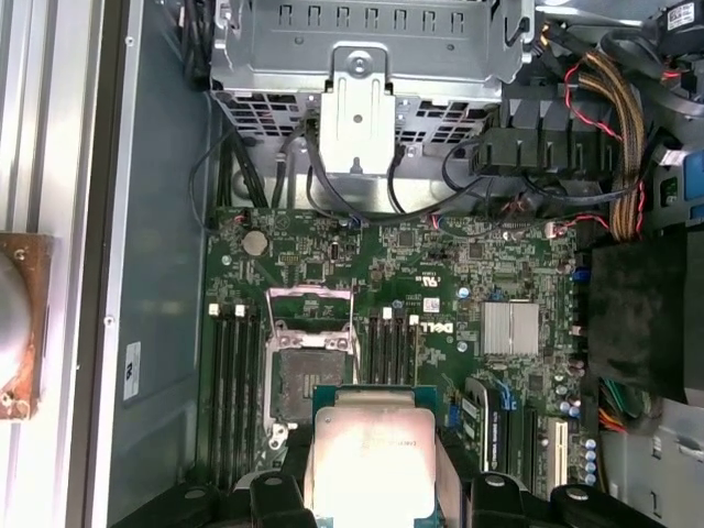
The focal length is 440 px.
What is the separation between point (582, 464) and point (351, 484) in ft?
0.930

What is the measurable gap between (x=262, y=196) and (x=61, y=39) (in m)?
0.237

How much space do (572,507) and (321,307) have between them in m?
0.268

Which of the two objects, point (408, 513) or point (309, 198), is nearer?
point (408, 513)

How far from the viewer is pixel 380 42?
11.21 inches

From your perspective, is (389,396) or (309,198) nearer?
(389,396)

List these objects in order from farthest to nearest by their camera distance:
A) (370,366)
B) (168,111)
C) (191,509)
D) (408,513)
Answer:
(370,366)
(168,111)
(408,513)
(191,509)

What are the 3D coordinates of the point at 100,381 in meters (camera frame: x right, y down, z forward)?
(-0.117, 0.053, 0.204)

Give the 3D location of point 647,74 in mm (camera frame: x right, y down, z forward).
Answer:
(161, -105, 233)

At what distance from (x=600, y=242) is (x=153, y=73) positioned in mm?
326

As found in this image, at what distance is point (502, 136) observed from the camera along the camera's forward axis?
289mm

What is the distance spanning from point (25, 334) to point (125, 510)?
0.658 feet

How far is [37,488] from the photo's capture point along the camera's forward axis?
0.365m

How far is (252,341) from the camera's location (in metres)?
0.350

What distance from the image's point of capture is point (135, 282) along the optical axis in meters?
0.235

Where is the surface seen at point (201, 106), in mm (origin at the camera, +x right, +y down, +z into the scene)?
(-115, -126, 336)

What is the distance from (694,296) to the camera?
9.38 inches

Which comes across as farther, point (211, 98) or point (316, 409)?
point (211, 98)

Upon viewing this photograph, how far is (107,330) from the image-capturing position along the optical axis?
0.672 ft

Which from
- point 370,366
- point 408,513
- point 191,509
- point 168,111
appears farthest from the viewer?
point 370,366

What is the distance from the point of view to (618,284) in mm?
299

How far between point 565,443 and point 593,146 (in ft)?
0.737

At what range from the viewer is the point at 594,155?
29.1 cm
